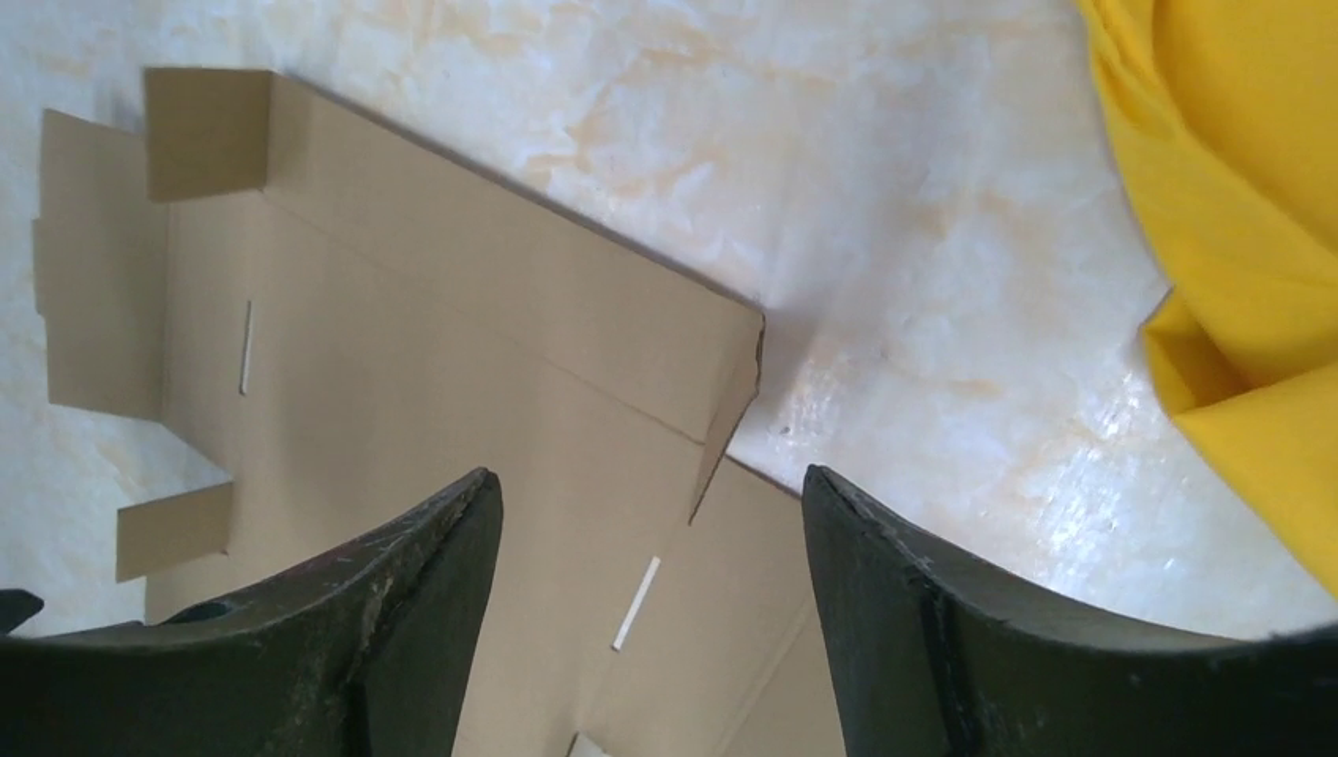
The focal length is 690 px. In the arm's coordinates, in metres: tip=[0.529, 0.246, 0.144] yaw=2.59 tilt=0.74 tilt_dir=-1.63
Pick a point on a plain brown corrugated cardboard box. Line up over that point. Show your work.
Plain brown corrugated cardboard box: at (374, 327)
Where the gripper would land: (782, 373)
Offset right in the image ≈ -0.201 m
Offset up in the image ≈ 0.004 m
Image right, in the arm's axes = (cos(yaw), sin(yaw)) = (cos(2.59), sin(2.59)) = (-0.852, 0.524)
Image up, in the arm's axes = (-sin(yaw), cos(yaw)) = (-0.524, -0.852)
Move = offset right × image right + offset up × image up = -0.201 × (-0.852, 0.524) + 0.004 × (-0.524, -0.852) = (0.169, -0.109) m
Target = tip + move = (0.529, 0.246) + (0.169, -0.109) = (0.698, 0.137) m
Distance to move = √(0.169² + (-0.109)²) = 0.201 m
Lined up before the move (within 0.02 m)? 0.201 ≥ 0.02, so no
